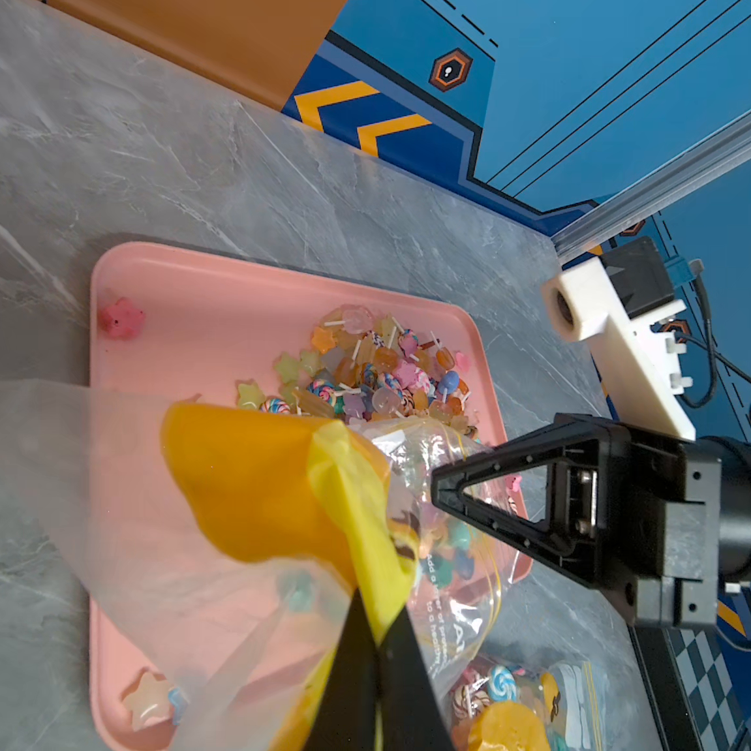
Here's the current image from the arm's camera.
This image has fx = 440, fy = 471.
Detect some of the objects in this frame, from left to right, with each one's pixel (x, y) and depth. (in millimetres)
small colorful candy charm: [122, 320], 260 mm
beige star charm: [149, 703], 216 mm
small colorful candy charm: [250, 395], 307 mm
small colorful candy charm: [288, 368], 336 mm
small colorful candy charm: [355, 320], 390 mm
small colorful candy charm: [384, 400], 344 mm
small colorful candy charm: [501, 686], 338 mm

